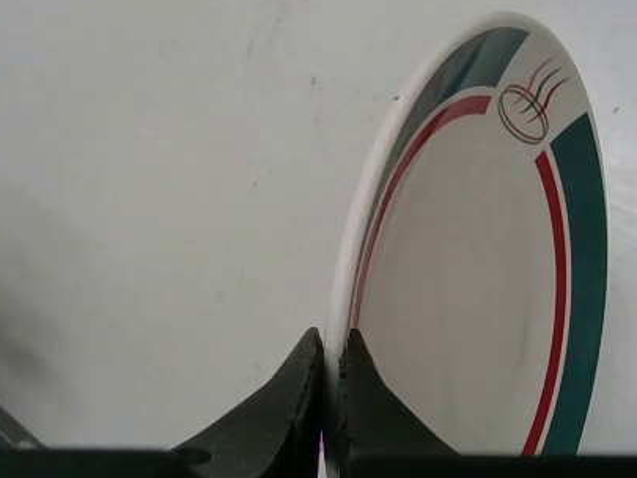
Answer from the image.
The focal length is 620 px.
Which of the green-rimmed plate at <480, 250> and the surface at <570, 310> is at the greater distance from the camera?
the surface at <570, 310>
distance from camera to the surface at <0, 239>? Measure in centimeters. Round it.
60 centimeters
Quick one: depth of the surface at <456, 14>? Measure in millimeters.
442 millimeters
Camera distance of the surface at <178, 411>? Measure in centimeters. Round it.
50 centimeters
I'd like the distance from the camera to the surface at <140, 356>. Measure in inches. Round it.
20 inches
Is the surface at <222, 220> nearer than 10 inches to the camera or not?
no
